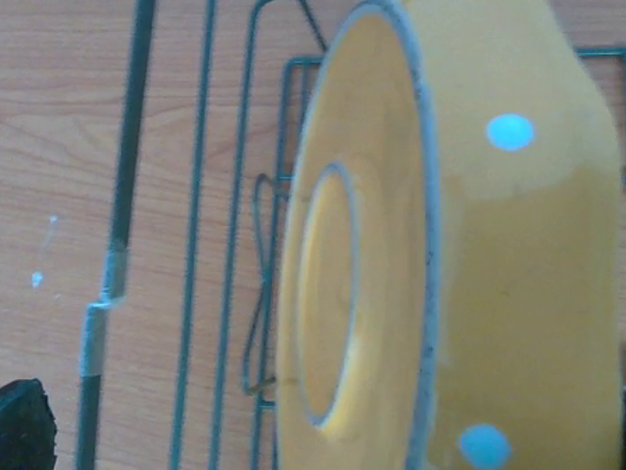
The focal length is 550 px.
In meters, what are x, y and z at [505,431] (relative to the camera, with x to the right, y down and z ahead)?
(0.025, 0.025, 0.072)

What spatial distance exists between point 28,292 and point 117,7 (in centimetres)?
17.1

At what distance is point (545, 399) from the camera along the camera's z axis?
7.2cm

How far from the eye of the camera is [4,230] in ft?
1.01

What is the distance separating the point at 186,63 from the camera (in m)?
0.30

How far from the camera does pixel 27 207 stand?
30.7 centimetres

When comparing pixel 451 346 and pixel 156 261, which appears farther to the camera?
pixel 156 261

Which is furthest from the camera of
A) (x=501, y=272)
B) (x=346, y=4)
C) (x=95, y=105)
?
(x=95, y=105)

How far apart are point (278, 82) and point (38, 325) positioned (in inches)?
7.33

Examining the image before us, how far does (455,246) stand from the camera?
71mm

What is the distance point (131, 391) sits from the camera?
283 millimetres

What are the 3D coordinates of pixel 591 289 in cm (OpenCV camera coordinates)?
(3.7, 0.7, 7.3)

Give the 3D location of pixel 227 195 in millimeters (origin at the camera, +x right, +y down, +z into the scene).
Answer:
(-44, -20, 284)

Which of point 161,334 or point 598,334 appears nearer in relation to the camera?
point 598,334

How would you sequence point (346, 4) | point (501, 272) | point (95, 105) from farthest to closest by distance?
point (95, 105) > point (346, 4) > point (501, 272)

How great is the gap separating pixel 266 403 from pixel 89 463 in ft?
0.34

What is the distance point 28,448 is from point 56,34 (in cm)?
29.5

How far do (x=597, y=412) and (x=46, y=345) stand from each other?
0.29 m

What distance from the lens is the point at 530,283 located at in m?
0.07

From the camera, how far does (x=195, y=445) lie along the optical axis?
10.74 inches

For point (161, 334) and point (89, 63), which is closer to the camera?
point (161, 334)

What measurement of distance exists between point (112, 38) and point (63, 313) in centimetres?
15.8

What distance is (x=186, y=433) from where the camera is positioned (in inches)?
10.79
